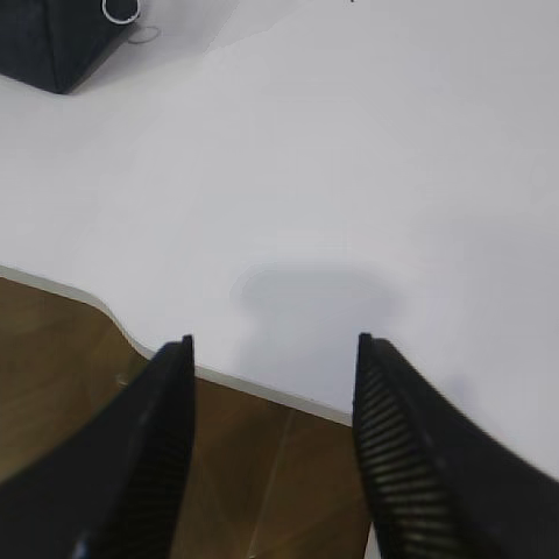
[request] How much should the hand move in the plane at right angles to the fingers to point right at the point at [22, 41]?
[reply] Centering the claw on the point at [22, 41] means moving it 18.3 cm to the left and 4.2 cm up.
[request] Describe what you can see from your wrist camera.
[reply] A mostly bare white tabletop fills the view, with a brown wood-look floor visible past its edge. Two dark gripper fingers reach in from the bottom, and part of a black object with a light-coloured ring sits in the top left corner.
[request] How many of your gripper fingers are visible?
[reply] Two of your gripper fingers are visible.
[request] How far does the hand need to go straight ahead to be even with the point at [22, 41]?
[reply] Projected onto the approach axis, the distance from the fingertips to the point at [22, 41] comes to 37.2 cm.
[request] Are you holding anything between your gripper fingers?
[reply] No, nothing.
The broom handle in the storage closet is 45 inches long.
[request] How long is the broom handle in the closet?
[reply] 45 inches.
